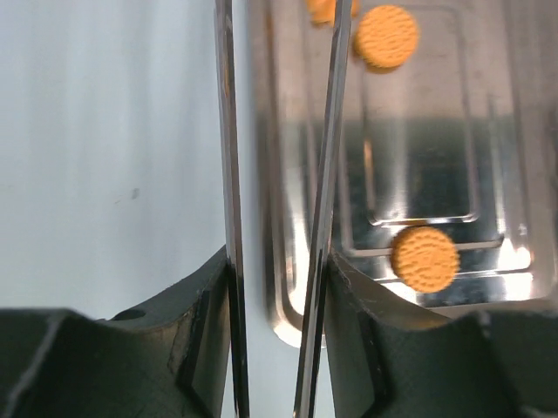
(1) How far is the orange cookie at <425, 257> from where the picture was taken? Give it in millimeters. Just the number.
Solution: 249
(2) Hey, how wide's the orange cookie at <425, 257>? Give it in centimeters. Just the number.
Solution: 5.0
